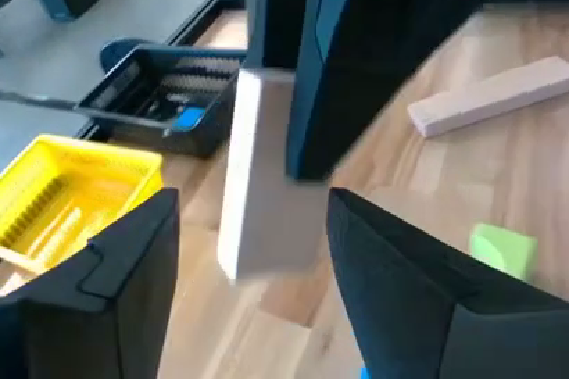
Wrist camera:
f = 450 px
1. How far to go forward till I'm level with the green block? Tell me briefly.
109 mm ahead.
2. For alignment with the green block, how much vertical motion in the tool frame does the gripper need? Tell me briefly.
85 mm down.
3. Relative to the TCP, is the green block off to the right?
yes
